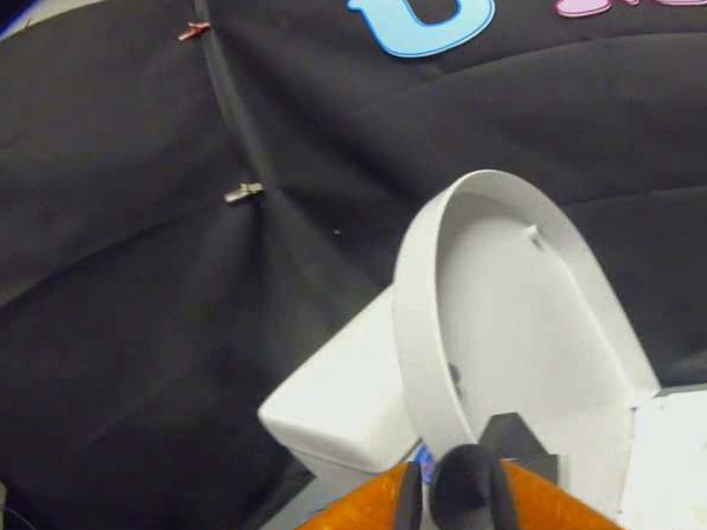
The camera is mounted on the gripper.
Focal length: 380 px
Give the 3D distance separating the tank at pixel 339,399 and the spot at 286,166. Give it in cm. approx. 89.3 centimeters
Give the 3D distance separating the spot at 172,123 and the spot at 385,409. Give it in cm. approx. 108.0 centimeters
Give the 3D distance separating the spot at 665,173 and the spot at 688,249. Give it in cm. approx. 20.7 centimeters
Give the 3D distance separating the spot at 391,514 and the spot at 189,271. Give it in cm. approx. 101.0 centimeters
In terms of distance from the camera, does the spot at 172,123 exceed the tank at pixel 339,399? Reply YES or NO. YES
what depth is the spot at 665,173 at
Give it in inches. approx. 21.6 inches
